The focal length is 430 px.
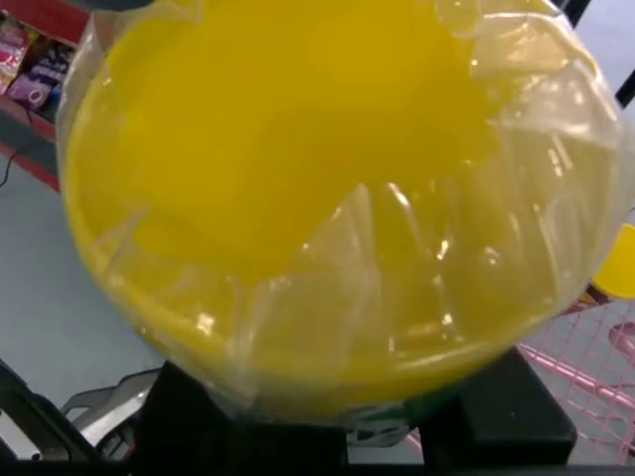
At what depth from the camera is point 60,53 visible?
936 millimetres

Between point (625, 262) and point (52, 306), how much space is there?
136.6cm

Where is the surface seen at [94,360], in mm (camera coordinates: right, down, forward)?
(-626, 344, 1177)

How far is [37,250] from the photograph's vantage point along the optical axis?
4.256 ft

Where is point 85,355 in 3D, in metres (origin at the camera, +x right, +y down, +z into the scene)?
(-0.658, 0.332, 1.186)

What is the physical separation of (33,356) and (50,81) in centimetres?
78.6

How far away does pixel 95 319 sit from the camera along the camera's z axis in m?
1.209

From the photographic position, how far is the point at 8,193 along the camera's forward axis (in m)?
1.374

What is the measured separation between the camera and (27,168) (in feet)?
4.407

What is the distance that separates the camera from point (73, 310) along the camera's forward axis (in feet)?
4.022

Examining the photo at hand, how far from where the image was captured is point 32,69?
3.015 ft

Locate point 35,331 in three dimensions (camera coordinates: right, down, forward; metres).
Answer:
(-0.831, 0.275, 1.221)

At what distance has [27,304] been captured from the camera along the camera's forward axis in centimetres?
124.8

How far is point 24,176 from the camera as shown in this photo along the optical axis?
138.8cm
